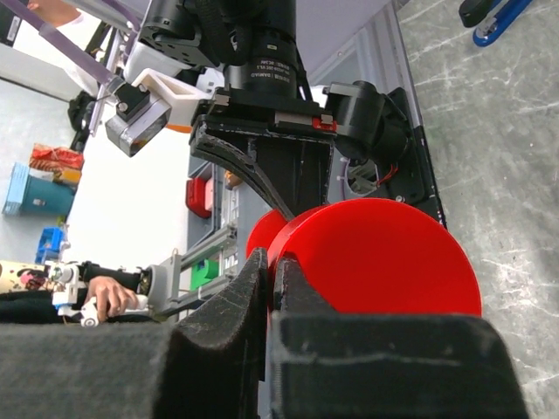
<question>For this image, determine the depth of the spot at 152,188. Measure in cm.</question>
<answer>275.5 cm.</answer>
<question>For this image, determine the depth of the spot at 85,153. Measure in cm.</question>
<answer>270.4 cm.</answer>
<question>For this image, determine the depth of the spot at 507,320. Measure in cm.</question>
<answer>38.4 cm.</answer>
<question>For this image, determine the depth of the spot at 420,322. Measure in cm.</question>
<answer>3.4 cm.</answer>
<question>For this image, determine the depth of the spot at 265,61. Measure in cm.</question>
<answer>27.6 cm.</answer>
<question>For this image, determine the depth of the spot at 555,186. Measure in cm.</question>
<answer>37.9 cm.</answer>
